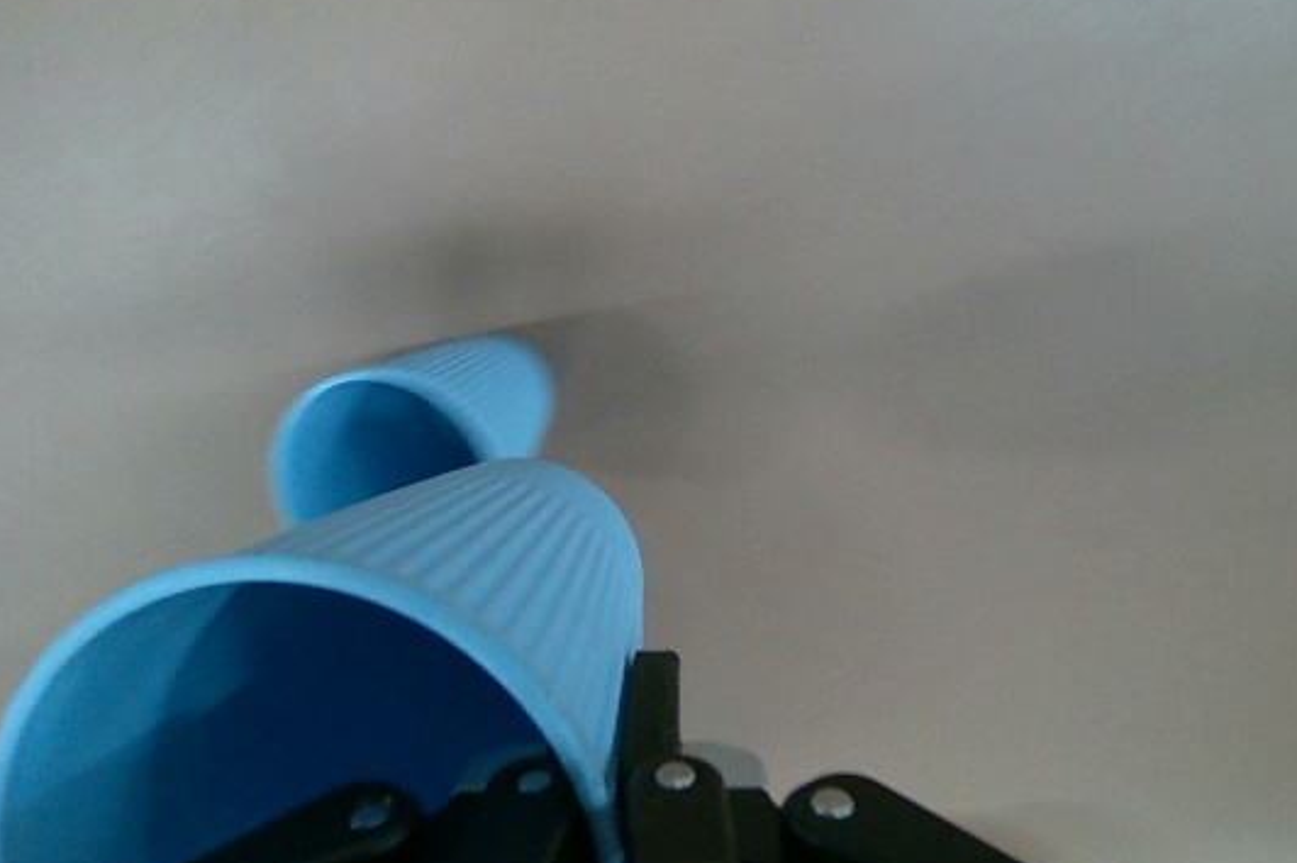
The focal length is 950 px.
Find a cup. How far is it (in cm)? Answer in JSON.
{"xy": [447, 622], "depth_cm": 11.5}
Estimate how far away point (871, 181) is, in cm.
36.8
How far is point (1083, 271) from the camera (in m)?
0.367
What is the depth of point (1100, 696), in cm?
41.5
